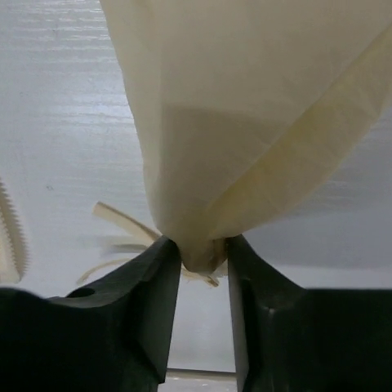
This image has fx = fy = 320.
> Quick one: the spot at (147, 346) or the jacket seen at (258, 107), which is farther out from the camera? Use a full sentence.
Of the jacket seen at (258, 107) and the spot at (147, 346), the more distant from the viewpoint is the jacket seen at (258, 107).
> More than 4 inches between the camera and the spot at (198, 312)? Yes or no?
Yes
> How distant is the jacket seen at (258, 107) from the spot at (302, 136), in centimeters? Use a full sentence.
The direct distance between the spot at (302, 136) and the jacket seen at (258, 107) works out to 2.1 centimeters.
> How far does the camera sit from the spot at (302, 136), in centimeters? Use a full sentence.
From the lens, the spot at (302, 136) is about 11.8 centimeters away.
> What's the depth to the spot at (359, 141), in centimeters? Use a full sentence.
The spot at (359, 141) has a depth from the camera of 11.7 centimeters.
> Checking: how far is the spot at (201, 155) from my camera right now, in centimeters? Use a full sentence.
The estimated depth of the spot at (201, 155) from the camera is 12.5 centimeters.
